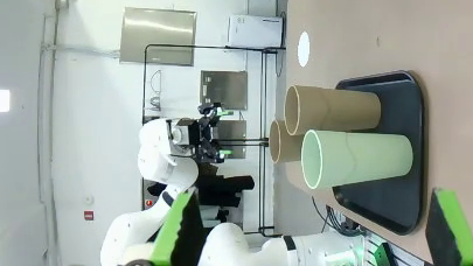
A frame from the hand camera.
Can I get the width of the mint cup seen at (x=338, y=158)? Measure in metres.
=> 0.073 m
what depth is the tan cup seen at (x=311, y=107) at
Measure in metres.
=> 0.682 m
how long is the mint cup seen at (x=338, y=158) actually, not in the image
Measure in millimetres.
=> 174 mm
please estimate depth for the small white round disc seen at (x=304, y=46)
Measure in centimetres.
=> 116.0 cm
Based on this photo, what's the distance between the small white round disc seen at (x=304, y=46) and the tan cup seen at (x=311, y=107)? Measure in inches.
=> 19.7 in
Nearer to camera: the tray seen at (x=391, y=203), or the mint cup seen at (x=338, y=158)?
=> The mint cup
